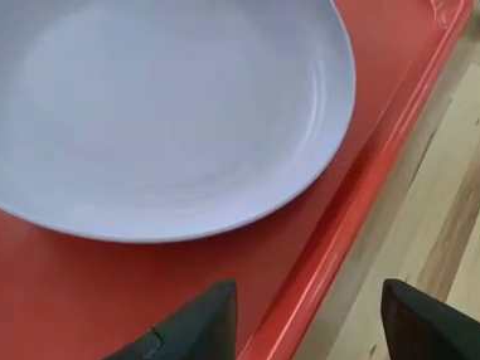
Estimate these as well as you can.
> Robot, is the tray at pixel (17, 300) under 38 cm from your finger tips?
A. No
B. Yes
B
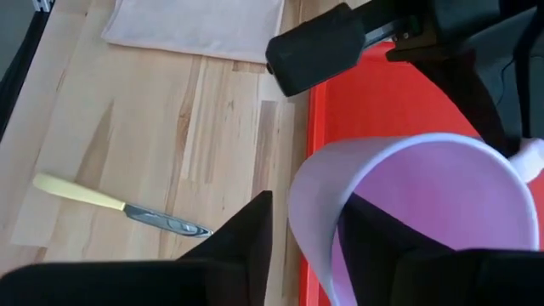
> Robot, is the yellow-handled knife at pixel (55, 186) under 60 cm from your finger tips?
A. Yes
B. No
A
